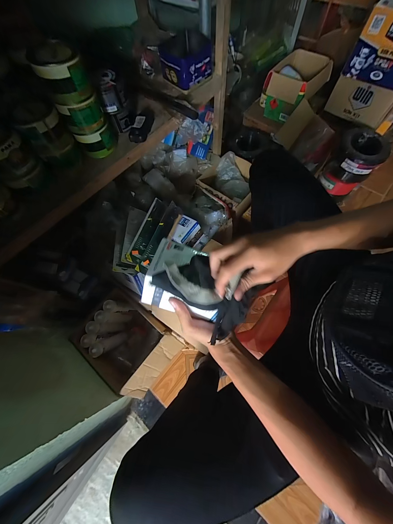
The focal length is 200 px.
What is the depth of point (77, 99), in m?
0.458
